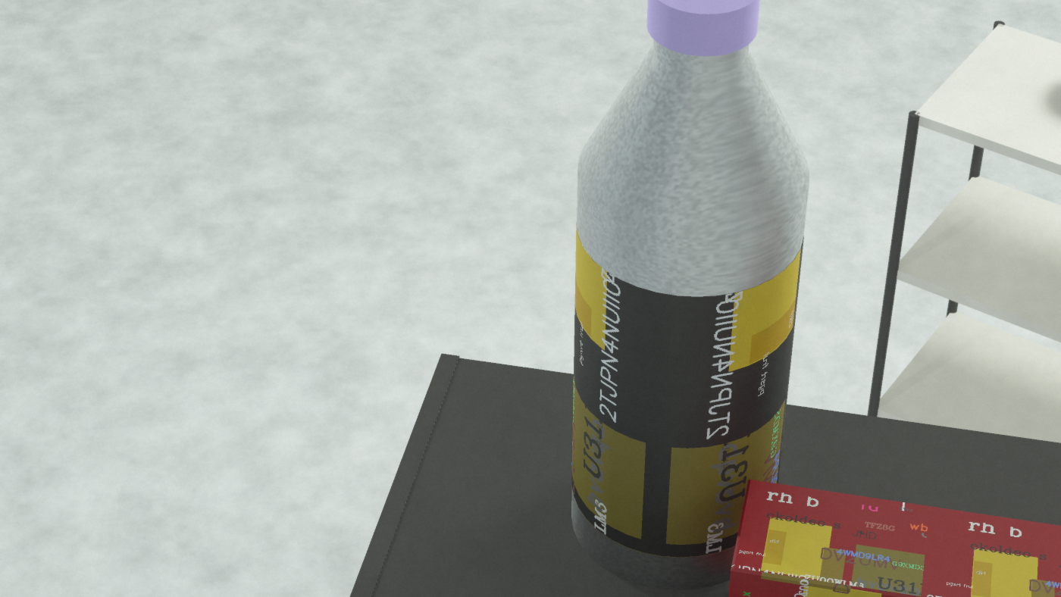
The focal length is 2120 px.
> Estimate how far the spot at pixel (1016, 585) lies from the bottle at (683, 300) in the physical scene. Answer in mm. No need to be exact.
The vector from the bottle at (683, 300) to the spot at pixel (1016, 585) has a length of 126 millimeters.
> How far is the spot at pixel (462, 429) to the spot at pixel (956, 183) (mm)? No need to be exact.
The estimated distance from the spot at pixel (956, 183) to the spot at pixel (462, 429) is 2502 millimeters.
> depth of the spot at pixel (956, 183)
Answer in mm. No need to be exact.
From the lens, the spot at pixel (956, 183) is about 3129 millimeters away.
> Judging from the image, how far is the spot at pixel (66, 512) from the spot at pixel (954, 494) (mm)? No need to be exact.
The distance separating the spot at pixel (66, 512) and the spot at pixel (954, 494) is roughly 2040 millimeters.
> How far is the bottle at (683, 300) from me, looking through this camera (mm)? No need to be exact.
Measured from the camera, the bottle at (683, 300) is 591 millimeters away.
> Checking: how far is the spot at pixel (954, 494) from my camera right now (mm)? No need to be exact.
The camera sees the spot at pixel (954, 494) at a depth of 699 millimeters.
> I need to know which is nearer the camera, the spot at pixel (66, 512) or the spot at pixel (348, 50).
For the spot at pixel (66, 512) versus the spot at pixel (348, 50), closer to the camera is the spot at pixel (66, 512).
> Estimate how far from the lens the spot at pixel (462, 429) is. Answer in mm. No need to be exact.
Looking through the camera, the spot at pixel (462, 429) is about 723 millimeters away.
